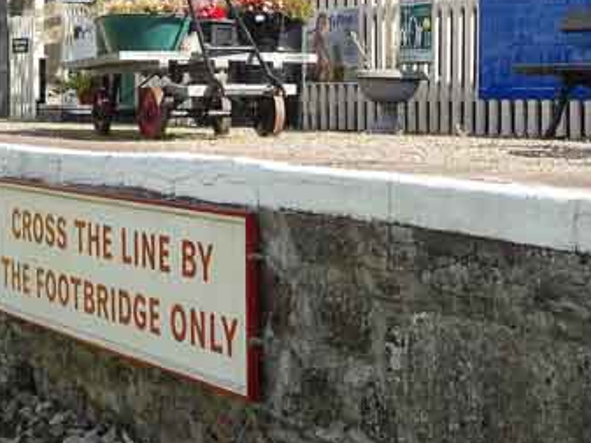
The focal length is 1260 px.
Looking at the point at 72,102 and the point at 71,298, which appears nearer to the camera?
the point at 71,298

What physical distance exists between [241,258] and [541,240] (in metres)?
1.42

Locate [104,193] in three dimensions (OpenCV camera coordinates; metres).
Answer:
(-0.80, -0.12, 5.26)

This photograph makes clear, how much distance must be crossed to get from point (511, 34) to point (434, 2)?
0.82 m

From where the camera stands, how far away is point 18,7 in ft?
63.2

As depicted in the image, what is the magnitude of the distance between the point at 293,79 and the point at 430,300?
5940 mm

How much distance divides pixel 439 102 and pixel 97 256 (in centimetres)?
571

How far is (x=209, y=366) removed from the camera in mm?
4601

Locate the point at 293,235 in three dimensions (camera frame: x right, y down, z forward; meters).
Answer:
(-0.01, 0.05, 4.21)

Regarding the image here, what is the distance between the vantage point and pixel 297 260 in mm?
4201

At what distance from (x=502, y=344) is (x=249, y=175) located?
137 cm

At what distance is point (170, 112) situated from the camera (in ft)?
27.7

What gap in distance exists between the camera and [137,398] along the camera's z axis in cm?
526

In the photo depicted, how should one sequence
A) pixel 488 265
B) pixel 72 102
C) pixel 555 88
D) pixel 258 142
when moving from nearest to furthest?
pixel 488 265, pixel 258 142, pixel 555 88, pixel 72 102

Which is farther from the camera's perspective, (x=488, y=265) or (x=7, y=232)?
(x=7, y=232)

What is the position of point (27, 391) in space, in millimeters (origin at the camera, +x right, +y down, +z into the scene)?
(-1326, 838, 6232)

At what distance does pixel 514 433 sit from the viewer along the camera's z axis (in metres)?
3.35

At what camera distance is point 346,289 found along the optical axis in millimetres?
3985

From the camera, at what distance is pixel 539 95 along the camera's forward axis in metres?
9.66

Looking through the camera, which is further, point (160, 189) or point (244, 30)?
point (244, 30)

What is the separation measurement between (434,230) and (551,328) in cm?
52

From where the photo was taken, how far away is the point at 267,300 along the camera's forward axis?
4.36 m

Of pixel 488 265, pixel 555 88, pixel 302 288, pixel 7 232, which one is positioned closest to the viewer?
pixel 488 265
